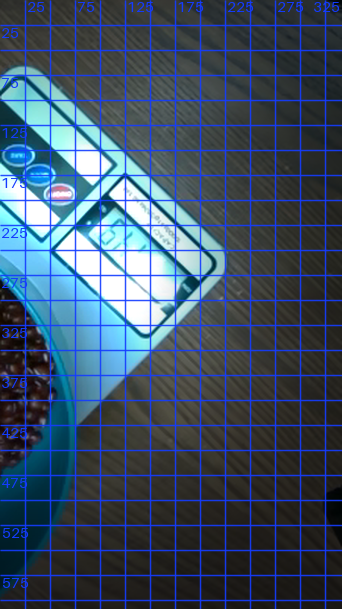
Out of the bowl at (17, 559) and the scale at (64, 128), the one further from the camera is the scale.
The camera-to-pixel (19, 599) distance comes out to 32.2 centimeters.
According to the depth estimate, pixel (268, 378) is 28.5 centimeters from the camera.
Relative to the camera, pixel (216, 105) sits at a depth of 25.1 centimeters.
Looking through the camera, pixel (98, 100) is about 25.3 centimeters away.
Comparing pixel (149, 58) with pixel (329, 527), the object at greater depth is pixel (329, 527).
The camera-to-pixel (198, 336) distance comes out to 28.1 centimeters.
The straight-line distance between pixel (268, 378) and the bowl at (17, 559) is 15.1 centimeters.
